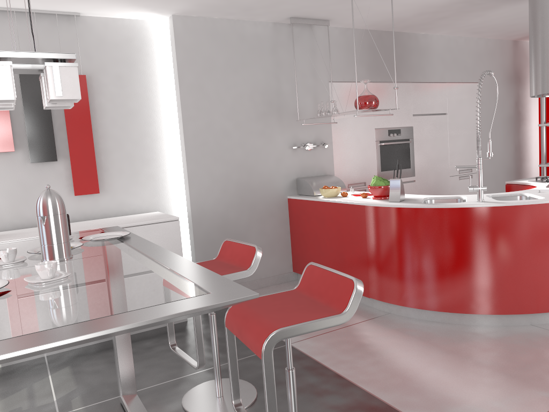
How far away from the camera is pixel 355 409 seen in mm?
2444

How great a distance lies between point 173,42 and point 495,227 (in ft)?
10.0

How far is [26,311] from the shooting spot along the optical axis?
1.18 meters

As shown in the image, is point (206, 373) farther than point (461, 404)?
Yes

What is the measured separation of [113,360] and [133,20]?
2.87 meters

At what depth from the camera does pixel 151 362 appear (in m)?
3.20

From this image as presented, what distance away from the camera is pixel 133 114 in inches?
168

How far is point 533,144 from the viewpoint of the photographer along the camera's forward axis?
685 cm

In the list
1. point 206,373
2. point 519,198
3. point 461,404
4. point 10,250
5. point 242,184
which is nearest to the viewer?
point 10,250

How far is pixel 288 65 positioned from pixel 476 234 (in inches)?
99.2

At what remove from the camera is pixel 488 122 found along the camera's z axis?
20.8 feet

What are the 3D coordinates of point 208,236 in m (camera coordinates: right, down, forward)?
(-0.62, 0.28, 4.46)

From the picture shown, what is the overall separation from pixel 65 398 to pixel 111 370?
1.21 feet

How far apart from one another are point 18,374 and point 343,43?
4.23 metres

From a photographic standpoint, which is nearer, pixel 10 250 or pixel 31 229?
pixel 10 250

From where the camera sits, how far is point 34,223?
3923 mm

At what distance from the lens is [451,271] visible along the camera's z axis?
3.40 metres

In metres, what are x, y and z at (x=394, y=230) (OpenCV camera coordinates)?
(0.91, 0.19, 3.61)

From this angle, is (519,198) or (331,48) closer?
(519,198)

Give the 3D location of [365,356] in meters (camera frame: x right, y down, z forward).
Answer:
(0.58, 0.96, 3.05)

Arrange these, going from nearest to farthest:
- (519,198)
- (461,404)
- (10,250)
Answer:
(10,250), (461,404), (519,198)

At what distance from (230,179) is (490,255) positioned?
237 cm

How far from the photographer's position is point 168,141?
4.43 metres
